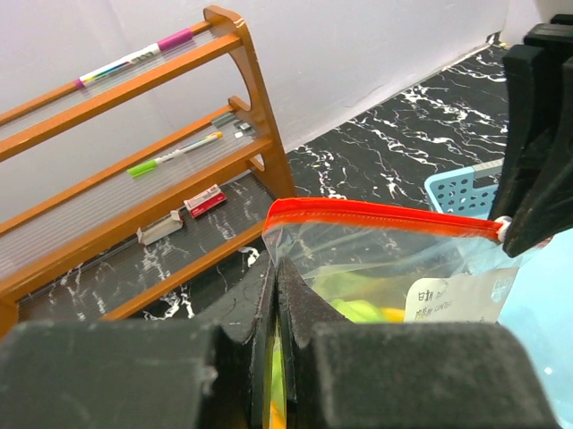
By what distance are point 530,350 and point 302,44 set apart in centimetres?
55.9

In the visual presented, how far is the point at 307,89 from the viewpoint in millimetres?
672

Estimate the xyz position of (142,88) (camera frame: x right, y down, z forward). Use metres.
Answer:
(-0.135, -0.127, 0.344)

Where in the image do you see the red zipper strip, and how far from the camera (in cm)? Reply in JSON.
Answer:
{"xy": [385, 216], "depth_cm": 16.7}

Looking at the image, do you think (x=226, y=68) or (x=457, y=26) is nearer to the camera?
(x=226, y=68)

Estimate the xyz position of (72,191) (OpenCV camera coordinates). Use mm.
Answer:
(-300, -36, 502)

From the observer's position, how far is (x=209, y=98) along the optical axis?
59.9cm

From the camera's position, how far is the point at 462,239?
0.205 meters

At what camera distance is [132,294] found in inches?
21.57

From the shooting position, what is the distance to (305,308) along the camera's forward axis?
86mm

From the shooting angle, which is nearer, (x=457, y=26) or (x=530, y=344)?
(x=530, y=344)

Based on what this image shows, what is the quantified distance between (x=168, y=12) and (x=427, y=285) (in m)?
0.510

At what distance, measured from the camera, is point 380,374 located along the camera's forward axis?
31 mm

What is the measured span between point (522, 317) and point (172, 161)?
1.544 feet

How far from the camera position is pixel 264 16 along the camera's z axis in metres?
0.563

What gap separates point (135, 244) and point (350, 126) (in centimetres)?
47.0

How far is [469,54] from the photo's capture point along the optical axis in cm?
78.0

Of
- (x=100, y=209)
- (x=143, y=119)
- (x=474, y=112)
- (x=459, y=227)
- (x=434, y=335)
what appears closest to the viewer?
(x=434, y=335)
